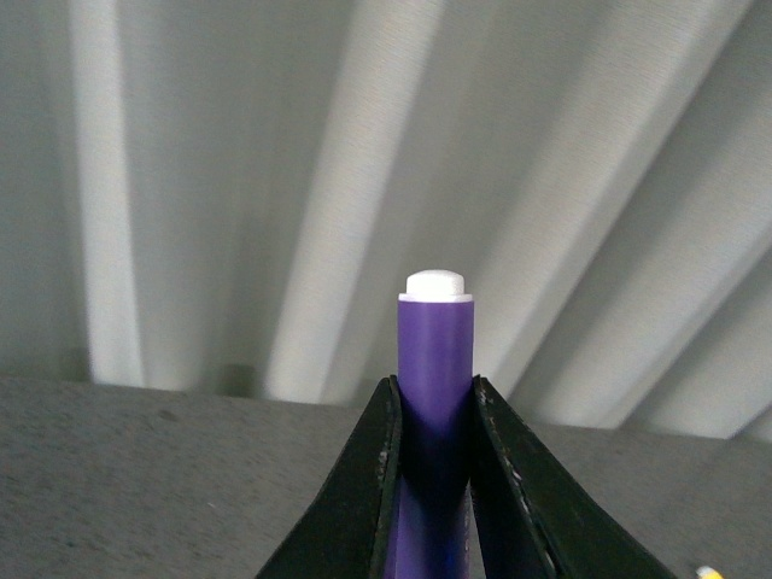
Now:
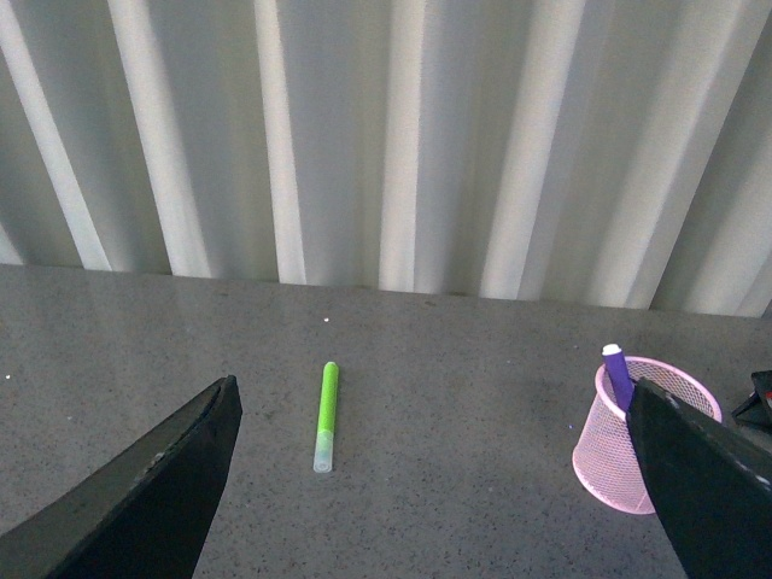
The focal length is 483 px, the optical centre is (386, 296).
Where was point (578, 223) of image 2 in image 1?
hidden
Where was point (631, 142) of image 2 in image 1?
[508, 197]
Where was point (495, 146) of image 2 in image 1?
[294, 166]
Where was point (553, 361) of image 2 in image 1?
hidden
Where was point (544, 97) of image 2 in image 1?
[380, 97]
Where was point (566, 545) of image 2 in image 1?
out of view
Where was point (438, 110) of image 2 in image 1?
[172, 80]
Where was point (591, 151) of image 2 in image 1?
[449, 200]
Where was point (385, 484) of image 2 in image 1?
out of view
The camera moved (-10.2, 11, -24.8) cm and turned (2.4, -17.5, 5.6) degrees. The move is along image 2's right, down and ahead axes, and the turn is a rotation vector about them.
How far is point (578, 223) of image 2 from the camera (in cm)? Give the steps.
Same point in image 1: hidden, so can't triangulate
Depth by eye ≈ 65.0 cm
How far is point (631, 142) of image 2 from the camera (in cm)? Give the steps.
Same point in image 1: (508, 197)
Lens distortion: small
Without the rotation = (508, 197) rotated by (-2.4, 17.5, -5.6) degrees = (670, 186)
Parallax in y = 186 − 142 = 44 px
Pixels from centre = 186 − 296 = -110 px
Depth = (focal length × move down − pixels from centre × move ahead) ÷ parallax = (483 × 11 − (-110) × (-24.8)) ÷ 44 = (5313 − 2728) ÷ 44 = 2585 ÷ 44 = 58.8 cm
